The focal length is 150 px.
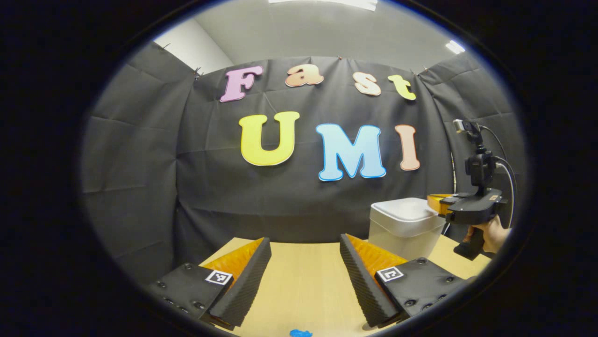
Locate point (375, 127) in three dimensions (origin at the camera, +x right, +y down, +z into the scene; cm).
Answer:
(47.7, -30.6, 79.8)

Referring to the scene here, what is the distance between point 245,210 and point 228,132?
21.15 inches

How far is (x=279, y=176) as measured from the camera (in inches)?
30.56

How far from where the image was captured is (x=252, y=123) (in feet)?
2.65

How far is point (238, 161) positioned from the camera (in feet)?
2.59

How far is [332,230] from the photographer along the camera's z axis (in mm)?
742

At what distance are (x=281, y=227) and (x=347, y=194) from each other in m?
0.41

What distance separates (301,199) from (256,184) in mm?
252

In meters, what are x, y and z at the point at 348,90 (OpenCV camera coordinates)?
(0.347, -0.626, 0.843)

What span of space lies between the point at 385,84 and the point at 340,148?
79.7 cm

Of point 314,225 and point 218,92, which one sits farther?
point 218,92

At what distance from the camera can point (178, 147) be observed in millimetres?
816

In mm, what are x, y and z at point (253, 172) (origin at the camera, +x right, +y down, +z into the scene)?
(-238, 4, 782)

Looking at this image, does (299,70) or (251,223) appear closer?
(251,223)

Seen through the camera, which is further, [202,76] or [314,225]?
[202,76]

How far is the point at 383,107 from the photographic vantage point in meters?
0.82

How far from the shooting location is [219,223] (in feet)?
2.54

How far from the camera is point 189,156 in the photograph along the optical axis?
0.81 m

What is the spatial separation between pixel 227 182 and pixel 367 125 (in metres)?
0.92

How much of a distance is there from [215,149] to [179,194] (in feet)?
1.52

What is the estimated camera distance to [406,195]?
75.7 centimetres
